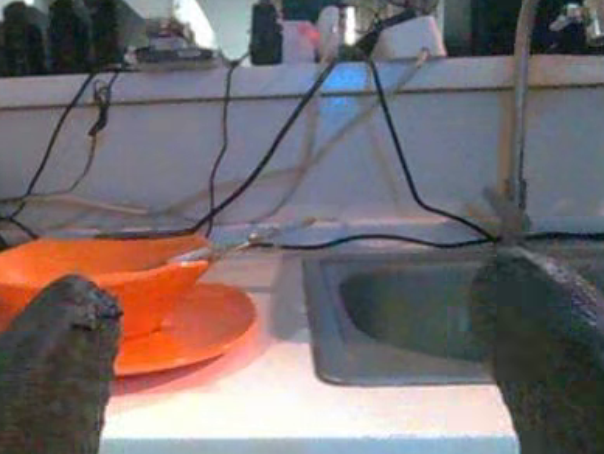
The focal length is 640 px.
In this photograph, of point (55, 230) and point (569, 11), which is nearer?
point (569, 11)

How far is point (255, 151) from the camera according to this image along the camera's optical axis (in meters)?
0.804

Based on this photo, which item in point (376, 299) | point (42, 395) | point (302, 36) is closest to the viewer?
point (42, 395)

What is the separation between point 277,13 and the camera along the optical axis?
854 millimetres

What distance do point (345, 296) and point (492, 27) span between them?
0.480 metres

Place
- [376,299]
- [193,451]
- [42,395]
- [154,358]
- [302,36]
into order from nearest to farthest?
[42,395]
[193,451]
[154,358]
[376,299]
[302,36]

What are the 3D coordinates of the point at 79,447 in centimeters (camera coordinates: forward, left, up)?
(8.0, 2.9, -2.9)

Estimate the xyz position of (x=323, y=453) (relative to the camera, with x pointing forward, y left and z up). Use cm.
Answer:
(30.6, -1.1, -11.2)

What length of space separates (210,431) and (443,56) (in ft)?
1.975

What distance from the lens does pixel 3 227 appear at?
31.67 inches

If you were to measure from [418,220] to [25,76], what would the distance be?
566 millimetres

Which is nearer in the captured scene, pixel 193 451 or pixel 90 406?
pixel 90 406

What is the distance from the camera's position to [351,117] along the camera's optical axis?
0.807 m

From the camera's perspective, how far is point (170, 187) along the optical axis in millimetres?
810

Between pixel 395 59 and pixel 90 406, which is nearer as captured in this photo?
pixel 90 406

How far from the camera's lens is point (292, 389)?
1.223ft

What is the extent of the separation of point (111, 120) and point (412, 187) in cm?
38.8

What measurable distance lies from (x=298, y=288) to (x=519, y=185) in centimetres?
32.5

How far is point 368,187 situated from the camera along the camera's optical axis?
0.832m

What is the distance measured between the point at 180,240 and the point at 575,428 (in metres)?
0.494

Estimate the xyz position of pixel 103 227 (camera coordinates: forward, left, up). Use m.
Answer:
(0.819, 0.265, -0.002)

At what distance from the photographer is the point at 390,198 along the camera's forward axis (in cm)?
83.5

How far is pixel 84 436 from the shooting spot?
81 mm
